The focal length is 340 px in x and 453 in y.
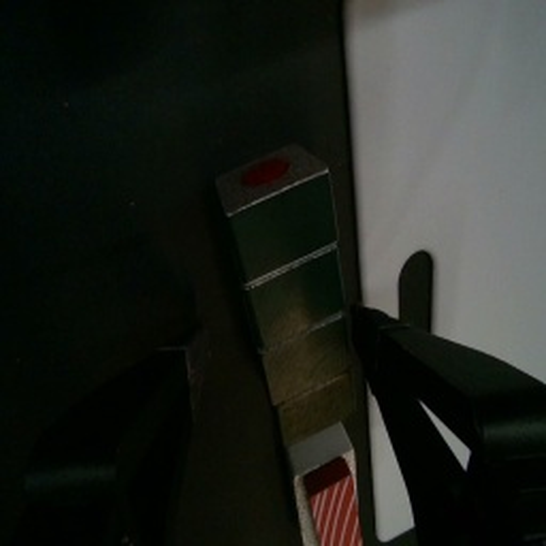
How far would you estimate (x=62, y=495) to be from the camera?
0.224ft

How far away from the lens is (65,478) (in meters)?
0.068

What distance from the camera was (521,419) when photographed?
73 mm

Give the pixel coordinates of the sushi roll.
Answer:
(295, 301)

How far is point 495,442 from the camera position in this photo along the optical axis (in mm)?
72
